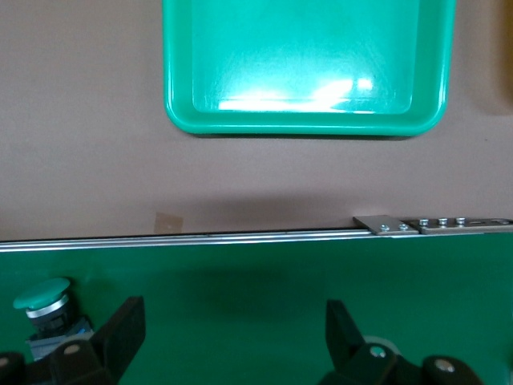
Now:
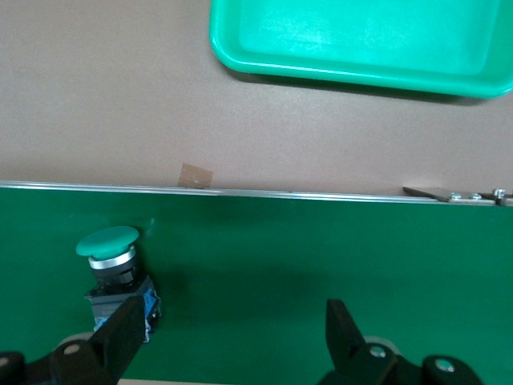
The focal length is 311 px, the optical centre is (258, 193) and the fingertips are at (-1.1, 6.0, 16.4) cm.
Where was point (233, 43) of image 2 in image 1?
[187, 110]
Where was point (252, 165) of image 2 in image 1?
[217, 209]
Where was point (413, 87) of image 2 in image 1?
[343, 132]
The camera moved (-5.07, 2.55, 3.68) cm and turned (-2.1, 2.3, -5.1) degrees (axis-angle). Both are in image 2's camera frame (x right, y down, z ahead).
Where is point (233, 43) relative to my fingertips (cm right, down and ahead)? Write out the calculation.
Match in image 1: (187, 110)
Lens distortion: small
With the camera's turn undone = (187, 110) rotated by (2.1, -2.3, 5.1) degrees = (181, 90)
Shift in x = 181 - 233 = -52 px
Pixels from centre = 181 - 258 = -77 px
Depth = (focal length * move right - pixels from centre * move ahead) / shift = (311 * (-5.07) - (-77) * 3.68) / (-52) = (-1576.77 - (-283.36)) / (-52) = -1293.41 / (-52) = 24.9 cm
Right of the camera = (x - centre x) * depth / focal length = (233 - 258) * 24.9 / 311 = -2.0 cm
Down from the camera = (y - centre y) * depth / focal length = (43 - 193) * 24.9 / 311 = -12.0 cm
Offset = (right, down, depth) - fingertips = (-2.0, -12.0, 24.9) - (-1.1, 6.0, 16.4) = (-0.9, -18.0, 8.5) cm
Between the fingers? no
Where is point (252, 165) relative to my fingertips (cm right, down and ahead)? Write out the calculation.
Match in image 1: (217, 209)
Lens distortion: small
With the camera's turn undone = (217, 209) rotated by (2.1, -2.3, 5.1) degrees = (204, 193)
Shift in x = 204 - 252 = -48 px
Pixels from centre = 204 - 258 = -54 px
Depth = (focal length * move right - pixels from centre * move ahead) / shift = (311 * (-5.07) - (-54) * 3.68) / (-48) = (-1576.77 - (-198.72)) / (-48) = -1378.05 / (-48) = 28.7 cm
Right of the camera = (x - centre x) * depth / focal length = (252 - 258) * 28.7 / 311 = -0.6 cm
Down from the camera = (y - centre y) * depth / focal length = (165 - 193) * 28.7 / 311 = -2.6 cm
Offset = (right, down, depth) - fingertips = (-0.6, -2.6, 28.7) - (-1.1, 6.0, 16.4) = (0.5, -8.6, 12.3) cm
Between the fingers? no
